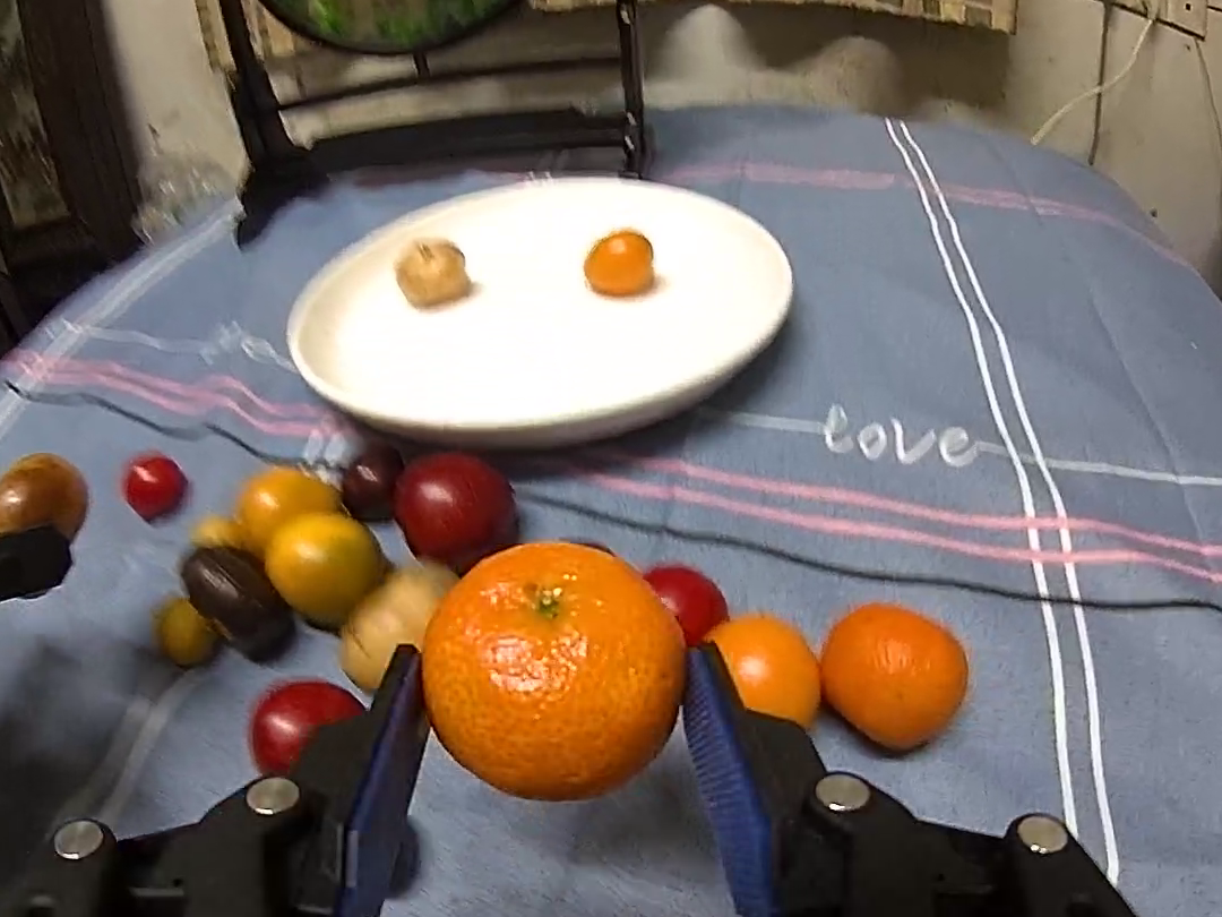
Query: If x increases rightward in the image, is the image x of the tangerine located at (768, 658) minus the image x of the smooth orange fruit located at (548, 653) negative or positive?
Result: Positive.
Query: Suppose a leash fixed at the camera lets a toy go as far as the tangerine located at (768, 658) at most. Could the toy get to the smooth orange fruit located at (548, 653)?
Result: Yes.
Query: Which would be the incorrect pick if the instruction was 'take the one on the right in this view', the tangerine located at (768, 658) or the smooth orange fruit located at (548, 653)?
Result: The smooth orange fruit.
